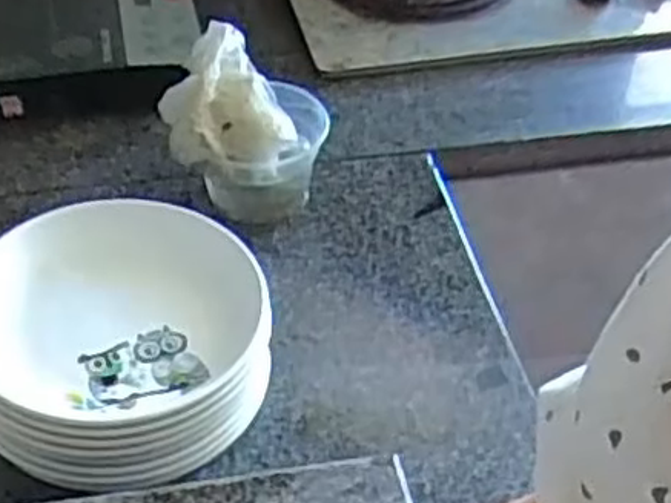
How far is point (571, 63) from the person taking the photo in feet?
3.329

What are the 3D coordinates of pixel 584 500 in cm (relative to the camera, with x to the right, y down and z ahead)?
(7.7, 7.8, 31.6)

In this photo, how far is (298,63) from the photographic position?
3.266 feet

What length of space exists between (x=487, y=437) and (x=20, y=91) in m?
0.530

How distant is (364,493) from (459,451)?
171mm

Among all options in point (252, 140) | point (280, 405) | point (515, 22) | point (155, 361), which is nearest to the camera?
point (155, 361)

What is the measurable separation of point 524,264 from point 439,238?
32.3 centimetres

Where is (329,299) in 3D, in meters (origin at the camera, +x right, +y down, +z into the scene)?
(-0.005, 0.038, 0.772)

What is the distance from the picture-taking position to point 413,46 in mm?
1020

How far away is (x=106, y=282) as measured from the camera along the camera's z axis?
2.178ft

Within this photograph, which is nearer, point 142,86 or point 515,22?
point 142,86

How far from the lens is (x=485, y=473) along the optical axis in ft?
2.181

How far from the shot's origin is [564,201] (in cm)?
104.3

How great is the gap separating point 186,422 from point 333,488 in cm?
11.0

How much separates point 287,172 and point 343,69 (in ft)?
0.810

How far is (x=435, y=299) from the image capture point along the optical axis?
776mm

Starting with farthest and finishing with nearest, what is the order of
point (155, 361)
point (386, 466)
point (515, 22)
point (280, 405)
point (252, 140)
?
point (515, 22) > point (252, 140) > point (280, 405) > point (155, 361) > point (386, 466)

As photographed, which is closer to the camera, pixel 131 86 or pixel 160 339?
pixel 160 339

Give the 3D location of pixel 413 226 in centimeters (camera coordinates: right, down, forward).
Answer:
(6.6, -2.2, 83.6)

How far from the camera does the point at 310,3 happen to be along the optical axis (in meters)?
1.062

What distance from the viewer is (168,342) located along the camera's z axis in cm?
63.2

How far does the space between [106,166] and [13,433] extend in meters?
0.369

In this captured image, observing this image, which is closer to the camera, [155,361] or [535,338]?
[155,361]
